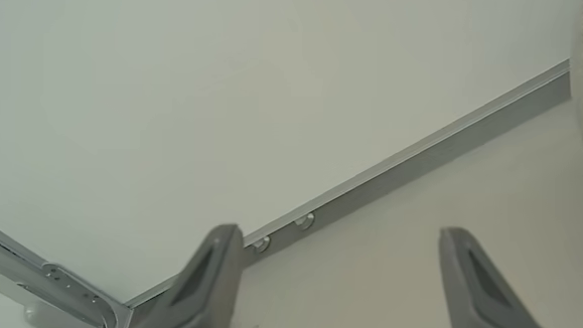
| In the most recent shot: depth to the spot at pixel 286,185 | 78.2 centimetres |
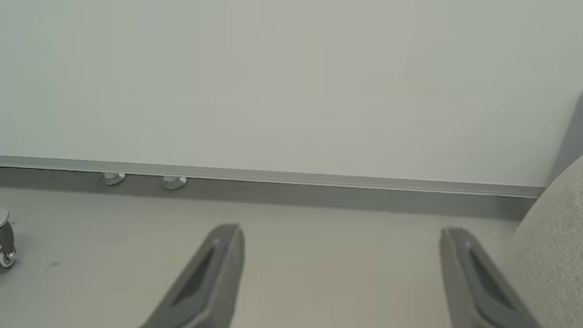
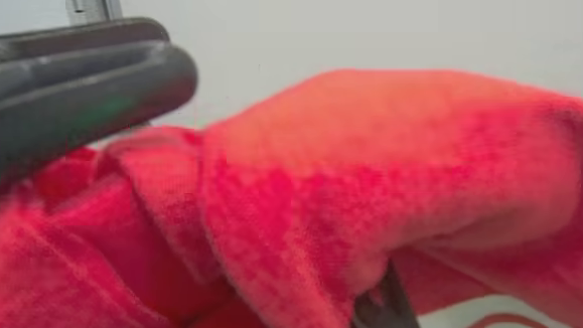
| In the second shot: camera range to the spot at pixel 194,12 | 56.7 centimetres |
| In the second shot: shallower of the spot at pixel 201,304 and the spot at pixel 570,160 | the spot at pixel 201,304 |
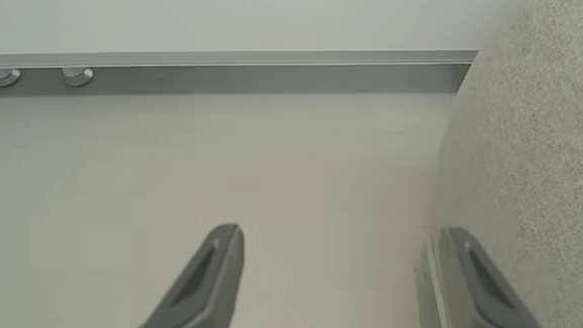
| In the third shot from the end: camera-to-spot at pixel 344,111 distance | 61.2 centimetres |
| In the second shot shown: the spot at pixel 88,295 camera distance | 62.7 centimetres |
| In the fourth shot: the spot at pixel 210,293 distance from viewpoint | 8.8 centimetres |
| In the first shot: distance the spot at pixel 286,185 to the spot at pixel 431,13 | 33.0 centimetres |
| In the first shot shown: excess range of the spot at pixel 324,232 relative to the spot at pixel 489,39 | 21.0 centimetres |
